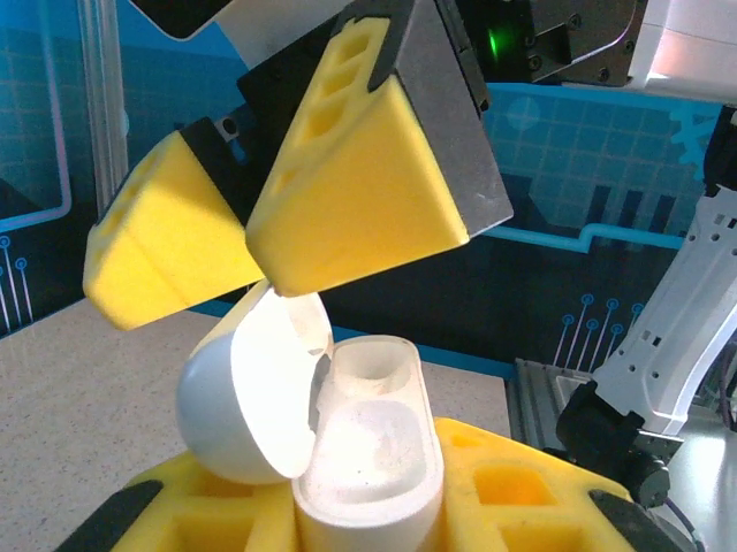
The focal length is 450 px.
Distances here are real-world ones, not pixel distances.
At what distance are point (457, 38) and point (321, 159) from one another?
71 millimetres

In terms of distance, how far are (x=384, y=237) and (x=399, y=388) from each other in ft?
0.090

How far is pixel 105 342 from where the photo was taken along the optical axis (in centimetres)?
64.4

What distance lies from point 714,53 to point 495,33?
0.455ft

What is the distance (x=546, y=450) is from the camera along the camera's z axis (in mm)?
521

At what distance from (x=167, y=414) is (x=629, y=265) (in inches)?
25.85

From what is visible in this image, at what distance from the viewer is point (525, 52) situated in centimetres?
19.3

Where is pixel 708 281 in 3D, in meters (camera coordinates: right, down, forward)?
(0.259, 0.004, 0.337)

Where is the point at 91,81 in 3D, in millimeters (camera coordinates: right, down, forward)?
(-436, -307, 699)

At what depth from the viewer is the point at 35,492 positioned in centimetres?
40.6

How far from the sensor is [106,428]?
0.489m

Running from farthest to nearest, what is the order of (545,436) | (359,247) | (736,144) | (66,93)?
(66,93) > (545,436) > (736,144) > (359,247)

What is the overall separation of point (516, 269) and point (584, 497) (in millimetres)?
660

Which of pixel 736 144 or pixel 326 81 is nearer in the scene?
pixel 326 81

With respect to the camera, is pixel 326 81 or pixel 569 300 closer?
pixel 326 81

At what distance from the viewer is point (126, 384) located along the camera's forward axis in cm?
56.1

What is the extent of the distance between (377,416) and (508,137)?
24.92 inches

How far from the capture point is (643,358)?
1.196 feet

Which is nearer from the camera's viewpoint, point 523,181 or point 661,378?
point 661,378

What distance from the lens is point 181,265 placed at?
13.2 centimetres

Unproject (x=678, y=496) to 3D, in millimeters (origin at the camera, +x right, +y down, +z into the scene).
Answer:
(352, 251, 503)

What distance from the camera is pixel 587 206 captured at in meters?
0.639

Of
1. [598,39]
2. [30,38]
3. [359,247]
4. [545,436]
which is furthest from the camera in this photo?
[30,38]
